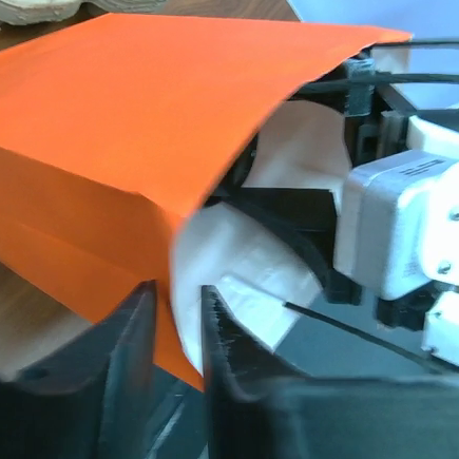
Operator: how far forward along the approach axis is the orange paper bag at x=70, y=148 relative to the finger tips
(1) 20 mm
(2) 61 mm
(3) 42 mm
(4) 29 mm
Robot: 3
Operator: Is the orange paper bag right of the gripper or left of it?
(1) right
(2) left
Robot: 2
